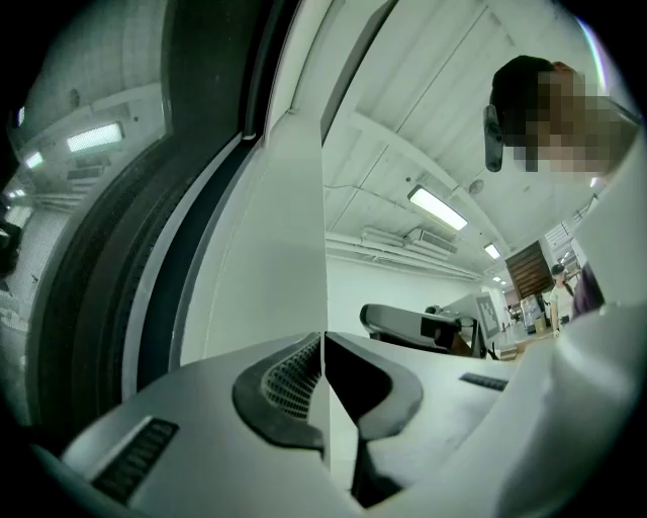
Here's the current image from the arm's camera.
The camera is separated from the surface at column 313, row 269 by 0.29 meters.
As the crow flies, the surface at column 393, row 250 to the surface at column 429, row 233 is 0.67 meters.
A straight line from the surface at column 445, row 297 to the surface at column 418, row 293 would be 0.98 meters long.
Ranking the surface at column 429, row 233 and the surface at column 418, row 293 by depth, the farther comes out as the surface at column 418, row 293.
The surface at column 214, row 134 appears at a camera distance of 0.20 meters.
